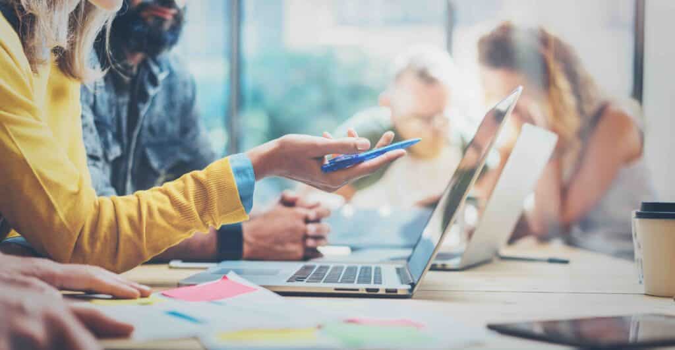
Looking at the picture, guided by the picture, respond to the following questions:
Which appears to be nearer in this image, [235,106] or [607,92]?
[607,92]

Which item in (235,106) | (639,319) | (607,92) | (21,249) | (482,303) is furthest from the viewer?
(235,106)

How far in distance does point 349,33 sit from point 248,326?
3.25 meters

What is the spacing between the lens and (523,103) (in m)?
2.54

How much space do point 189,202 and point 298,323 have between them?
0.39 m

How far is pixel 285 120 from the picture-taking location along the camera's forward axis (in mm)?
3760

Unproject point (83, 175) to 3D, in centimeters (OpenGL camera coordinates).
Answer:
(-43, 0, -98)

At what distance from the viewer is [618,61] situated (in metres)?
2.33

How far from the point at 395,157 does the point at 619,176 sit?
132cm

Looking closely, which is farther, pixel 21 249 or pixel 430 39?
pixel 430 39

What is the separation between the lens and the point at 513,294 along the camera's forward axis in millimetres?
887

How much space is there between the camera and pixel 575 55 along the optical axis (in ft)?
8.38

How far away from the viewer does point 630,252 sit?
1585mm

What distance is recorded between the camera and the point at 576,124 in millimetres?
2314

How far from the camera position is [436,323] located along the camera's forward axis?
24.8 inches

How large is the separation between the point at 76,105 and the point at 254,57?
8.47ft

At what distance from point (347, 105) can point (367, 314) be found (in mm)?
3000

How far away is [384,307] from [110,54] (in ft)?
3.46

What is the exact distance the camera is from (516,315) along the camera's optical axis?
2.31ft

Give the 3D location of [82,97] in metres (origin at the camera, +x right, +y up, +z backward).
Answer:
(-0.61, 0.18, -1.39)

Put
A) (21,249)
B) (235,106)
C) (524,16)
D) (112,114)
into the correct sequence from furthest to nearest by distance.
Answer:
1. (235,106)
2. (524,16)
3. (112,114)
4. (21,249)

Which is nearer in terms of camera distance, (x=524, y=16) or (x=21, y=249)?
(x=21, y=249)

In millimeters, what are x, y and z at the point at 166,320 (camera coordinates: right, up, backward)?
(-183, -155, -623)
